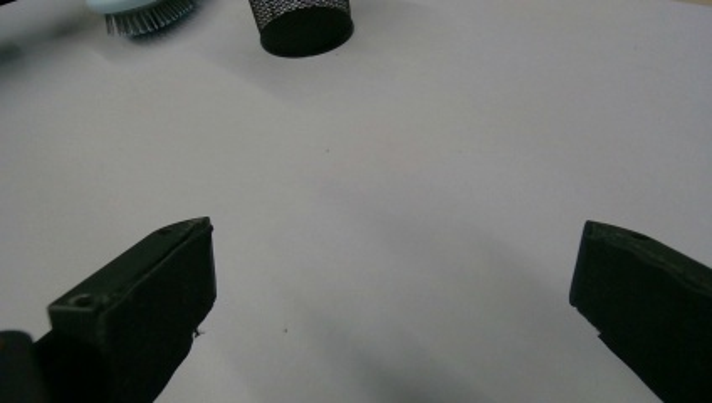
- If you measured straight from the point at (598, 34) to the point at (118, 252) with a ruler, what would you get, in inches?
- 13.8 inches
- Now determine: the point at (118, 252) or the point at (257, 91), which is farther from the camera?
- The point at (257, 91)
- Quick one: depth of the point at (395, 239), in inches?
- 7.0 inches
